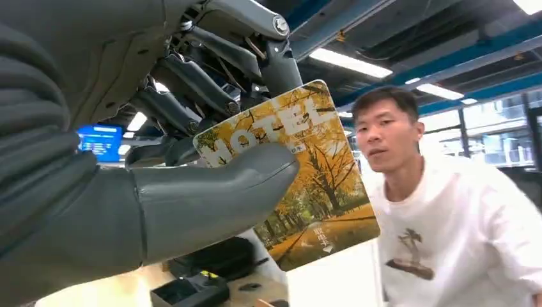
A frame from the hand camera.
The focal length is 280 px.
(1) Let me know whether the surface at <248, 250> is farther from the camera than 1.4 m.
Solution: no
(2) Please report the distance between the lens and the surface at <399, 148>. I need it in meters.
Solution: 0.624 m
(3) Compute the norm of the vector from the surface at <399, 130> to the surface at <248, 250>. I need it in meters.
Solution: 0.497 m
